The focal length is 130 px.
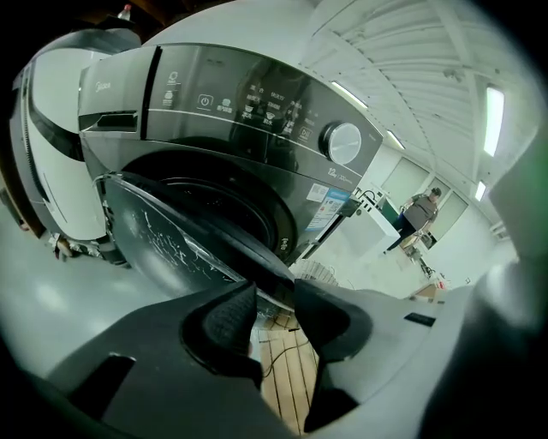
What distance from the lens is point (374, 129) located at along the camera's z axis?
17.4 centimetres

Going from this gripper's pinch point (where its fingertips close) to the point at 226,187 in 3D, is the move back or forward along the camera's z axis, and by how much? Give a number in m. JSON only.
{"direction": "forward", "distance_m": 0.090}

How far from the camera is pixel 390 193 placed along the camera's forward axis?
402.6cm

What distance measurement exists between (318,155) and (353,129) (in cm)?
6.9

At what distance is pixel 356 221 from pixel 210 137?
2.326m

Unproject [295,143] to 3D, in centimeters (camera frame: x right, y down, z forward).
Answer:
(3.1, -10.6, 17.1)

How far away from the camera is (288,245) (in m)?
0.344

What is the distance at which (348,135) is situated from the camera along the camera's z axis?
0.528 feet

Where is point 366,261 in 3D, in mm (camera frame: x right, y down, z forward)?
(1557, 761, 1878)

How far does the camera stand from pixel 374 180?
4.634 meters

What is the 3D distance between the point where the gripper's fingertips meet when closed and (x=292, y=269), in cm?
82.2

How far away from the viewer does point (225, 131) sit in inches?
5.70

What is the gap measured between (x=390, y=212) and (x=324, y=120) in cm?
506.2

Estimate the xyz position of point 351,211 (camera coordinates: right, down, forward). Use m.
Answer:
(0.573, -0.044, 0.884)

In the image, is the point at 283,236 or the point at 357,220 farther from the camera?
the point at 357,220

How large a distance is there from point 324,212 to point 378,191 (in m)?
5.397

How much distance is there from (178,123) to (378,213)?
256.3 cm

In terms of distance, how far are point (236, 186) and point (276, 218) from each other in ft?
0.340

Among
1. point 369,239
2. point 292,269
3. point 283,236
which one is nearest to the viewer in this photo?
point 283,236

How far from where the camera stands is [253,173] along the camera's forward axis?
0.626 feet

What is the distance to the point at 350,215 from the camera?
3.016 feet

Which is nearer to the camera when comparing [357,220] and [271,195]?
[271,195]

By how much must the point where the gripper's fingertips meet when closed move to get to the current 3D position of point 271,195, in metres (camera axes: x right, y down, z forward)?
(-0.014, -0.091, 0.114)

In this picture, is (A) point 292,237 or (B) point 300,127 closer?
(B) point 300,127

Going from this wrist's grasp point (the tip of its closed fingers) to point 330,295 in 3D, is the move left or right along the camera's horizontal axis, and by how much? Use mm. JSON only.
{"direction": "right", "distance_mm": 25}

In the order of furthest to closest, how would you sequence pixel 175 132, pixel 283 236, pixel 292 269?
pixel 292 269 > pixel 283 236 > pixel 175 132

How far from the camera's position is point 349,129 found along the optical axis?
155mm
